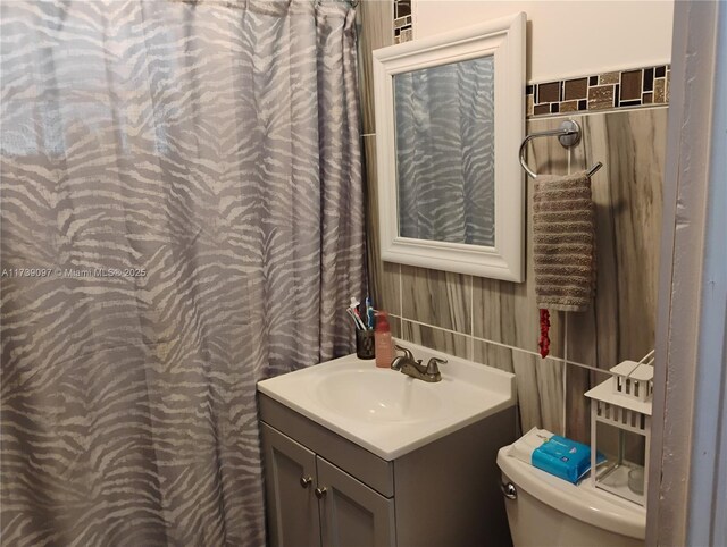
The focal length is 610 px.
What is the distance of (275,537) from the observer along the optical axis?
1885 mm

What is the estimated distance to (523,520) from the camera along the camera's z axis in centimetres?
135

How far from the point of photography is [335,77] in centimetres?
183

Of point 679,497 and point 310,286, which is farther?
point 310,286

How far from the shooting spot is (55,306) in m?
1.48

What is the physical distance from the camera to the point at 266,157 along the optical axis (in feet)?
5.80

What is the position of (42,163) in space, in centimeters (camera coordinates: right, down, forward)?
(-76, -26, 143)

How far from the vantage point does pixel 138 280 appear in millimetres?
1591

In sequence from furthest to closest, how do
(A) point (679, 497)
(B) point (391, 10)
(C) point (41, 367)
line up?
(B) point (391, 10)
(C) point (41, 367)
(A) point (679, 497)

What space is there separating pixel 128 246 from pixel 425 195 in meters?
0.82

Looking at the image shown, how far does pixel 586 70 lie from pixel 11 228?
1.35 meters

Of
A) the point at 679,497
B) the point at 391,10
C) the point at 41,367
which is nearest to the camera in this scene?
the point at 679,497

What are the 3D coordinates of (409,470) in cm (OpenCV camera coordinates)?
(11, 45, 140)

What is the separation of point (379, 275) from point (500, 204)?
552mm

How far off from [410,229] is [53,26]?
3.45 feet

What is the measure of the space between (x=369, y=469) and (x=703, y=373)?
101 centimetres

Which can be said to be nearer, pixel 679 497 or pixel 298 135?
pixel 679 497

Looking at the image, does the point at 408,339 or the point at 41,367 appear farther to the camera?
the point at 408,339

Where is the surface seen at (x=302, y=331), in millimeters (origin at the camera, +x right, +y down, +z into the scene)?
(-189, 182, 1887)

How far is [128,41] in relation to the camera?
4.94 ft

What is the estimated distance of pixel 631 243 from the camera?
1.31 metres

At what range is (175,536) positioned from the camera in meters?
1.72

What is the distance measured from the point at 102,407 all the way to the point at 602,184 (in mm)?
1351
